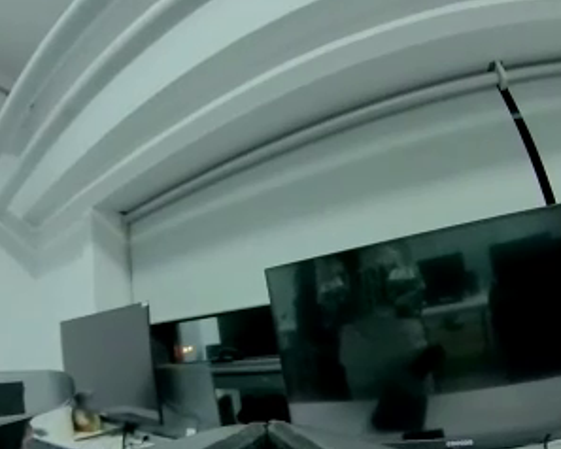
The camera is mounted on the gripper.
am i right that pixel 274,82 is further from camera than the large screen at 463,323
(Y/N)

Y.

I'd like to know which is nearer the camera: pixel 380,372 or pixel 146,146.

Pixel 380,372.

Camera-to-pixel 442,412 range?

13.9 inches.

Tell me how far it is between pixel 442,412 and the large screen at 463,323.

5.8 inches.

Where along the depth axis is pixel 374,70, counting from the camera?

32.2 inches.

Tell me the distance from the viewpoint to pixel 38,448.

21.0 inches.

